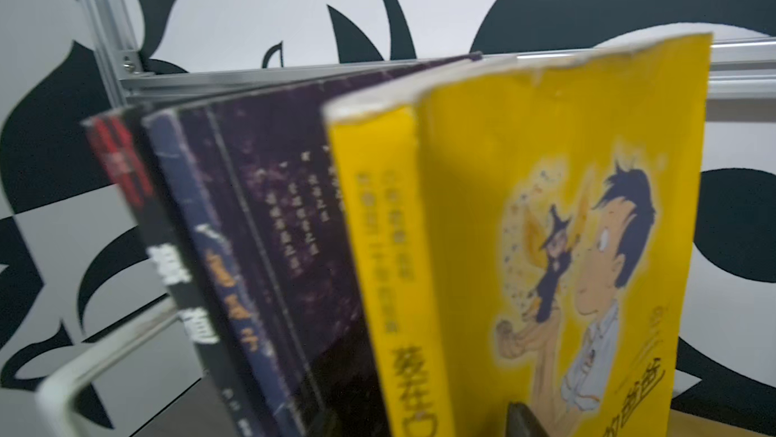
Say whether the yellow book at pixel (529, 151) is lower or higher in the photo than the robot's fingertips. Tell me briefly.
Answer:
In the photo, the yellow book at pixel (529, 151) appears higher than the robot's fingertips.
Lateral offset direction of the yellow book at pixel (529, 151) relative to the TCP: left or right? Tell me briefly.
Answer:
My answer: right.
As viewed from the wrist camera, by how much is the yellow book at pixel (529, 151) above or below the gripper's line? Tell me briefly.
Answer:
About 5.8 cm up.
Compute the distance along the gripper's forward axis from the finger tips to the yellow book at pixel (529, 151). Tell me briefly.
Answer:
2.3 cm in the pointing direction.
